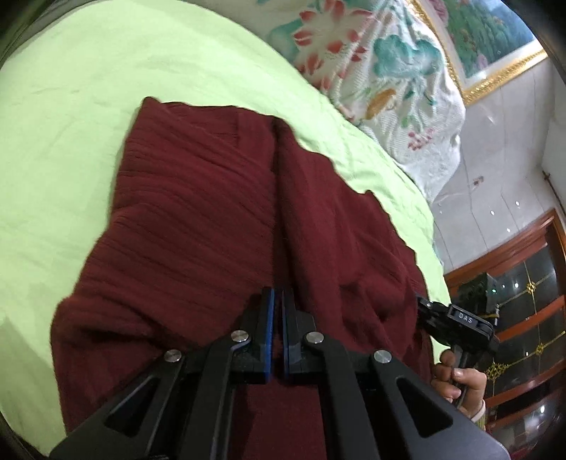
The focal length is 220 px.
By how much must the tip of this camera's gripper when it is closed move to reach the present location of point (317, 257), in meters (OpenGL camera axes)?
(0.027, 0.022, -0.018)

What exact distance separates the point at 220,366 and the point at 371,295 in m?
0.157

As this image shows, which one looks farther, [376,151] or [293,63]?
[376,151]

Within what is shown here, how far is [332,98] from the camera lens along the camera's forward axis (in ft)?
1.395

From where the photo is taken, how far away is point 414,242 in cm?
49.6

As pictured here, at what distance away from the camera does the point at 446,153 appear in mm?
668

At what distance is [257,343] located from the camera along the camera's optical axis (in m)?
0.076

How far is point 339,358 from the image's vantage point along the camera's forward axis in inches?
2.58

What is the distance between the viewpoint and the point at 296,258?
14.4cm

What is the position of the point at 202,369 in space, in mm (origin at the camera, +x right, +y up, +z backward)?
(-26, -44, -62)

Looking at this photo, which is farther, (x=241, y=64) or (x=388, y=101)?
(x=388, y=101)

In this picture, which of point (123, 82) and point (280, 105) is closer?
point (123, 82)

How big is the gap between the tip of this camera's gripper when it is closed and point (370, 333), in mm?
94

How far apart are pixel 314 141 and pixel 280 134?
0.381 feet

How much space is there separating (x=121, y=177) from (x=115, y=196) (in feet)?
0.039

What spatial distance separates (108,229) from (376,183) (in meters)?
0.468

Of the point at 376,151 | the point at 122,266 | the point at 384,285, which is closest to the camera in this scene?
the point at 122,266

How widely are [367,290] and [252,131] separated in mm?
184

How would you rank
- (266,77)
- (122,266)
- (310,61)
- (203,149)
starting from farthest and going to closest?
(310,61) > (266,77) > (203,149) > (122,266)

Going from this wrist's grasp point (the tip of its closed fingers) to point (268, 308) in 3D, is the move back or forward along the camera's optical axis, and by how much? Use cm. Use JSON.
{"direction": "back", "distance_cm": 3.2}

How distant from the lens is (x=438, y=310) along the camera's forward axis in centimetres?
21.7

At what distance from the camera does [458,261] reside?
1549 millimetres

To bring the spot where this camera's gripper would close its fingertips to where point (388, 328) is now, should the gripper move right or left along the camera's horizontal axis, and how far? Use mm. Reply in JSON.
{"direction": "right", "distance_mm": 118}

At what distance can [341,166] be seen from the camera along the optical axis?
36.1 centimetres

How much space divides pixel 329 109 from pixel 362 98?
0.117 metres

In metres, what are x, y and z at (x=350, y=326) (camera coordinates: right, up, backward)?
(0.057, -0.070, -0.160)

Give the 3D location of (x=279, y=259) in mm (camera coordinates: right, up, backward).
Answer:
(1, -14, -146)
